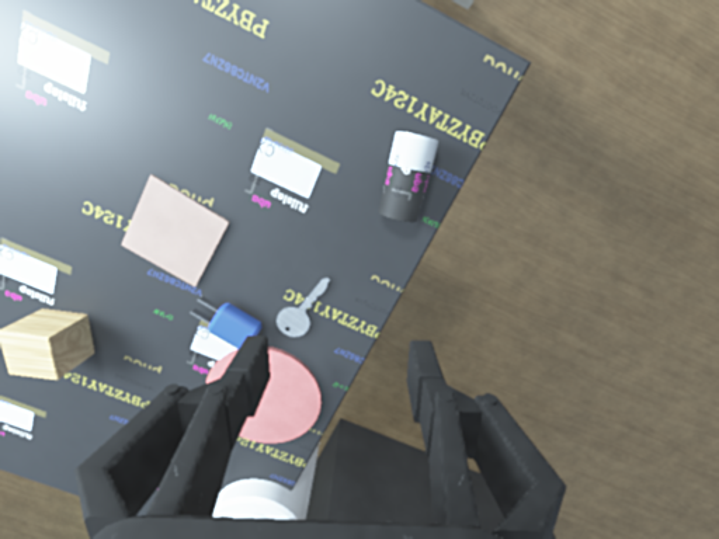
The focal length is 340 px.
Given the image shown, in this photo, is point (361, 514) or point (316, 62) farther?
point (361, 514)

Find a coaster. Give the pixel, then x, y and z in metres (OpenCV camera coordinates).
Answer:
(281, 399), at (-0.065, 0.109, 0.288)

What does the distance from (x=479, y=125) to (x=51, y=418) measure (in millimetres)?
431

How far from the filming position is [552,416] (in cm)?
130.0

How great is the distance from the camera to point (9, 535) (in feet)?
5.484

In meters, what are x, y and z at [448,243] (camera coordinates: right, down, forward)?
(0.283, -0.082, 1.090)

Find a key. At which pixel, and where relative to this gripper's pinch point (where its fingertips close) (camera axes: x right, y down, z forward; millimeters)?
(299, 313), offset (-36, -8, 103)

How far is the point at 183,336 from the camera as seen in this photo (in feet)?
0.906

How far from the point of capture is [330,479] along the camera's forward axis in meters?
1.113

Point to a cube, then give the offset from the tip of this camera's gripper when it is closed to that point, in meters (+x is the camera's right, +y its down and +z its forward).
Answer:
[47, 344], offset (-0.210, 0.011, 0.083)

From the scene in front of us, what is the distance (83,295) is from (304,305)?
173 millimetres

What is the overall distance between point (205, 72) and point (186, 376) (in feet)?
0.760

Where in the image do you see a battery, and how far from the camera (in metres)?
(407, 176), 0.202 metres

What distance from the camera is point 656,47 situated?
89.0 centimetres

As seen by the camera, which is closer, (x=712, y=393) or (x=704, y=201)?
(x=704, y=201)

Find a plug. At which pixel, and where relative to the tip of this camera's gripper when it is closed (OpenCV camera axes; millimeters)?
(228,322), offset (-87, -3, 94)

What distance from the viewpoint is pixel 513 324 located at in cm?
117.7

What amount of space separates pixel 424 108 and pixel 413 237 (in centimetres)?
8.2

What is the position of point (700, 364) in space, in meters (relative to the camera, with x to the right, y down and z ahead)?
(1.190, 0.331, 1.200)

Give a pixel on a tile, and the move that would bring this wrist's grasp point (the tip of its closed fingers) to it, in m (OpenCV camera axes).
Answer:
(174, 230), offset (-0.121, -0.069, 0.086)

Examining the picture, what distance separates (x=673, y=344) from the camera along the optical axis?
1.178m

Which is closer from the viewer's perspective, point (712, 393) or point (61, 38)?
point (61, 38)

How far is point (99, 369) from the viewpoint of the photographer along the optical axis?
0.291 meters
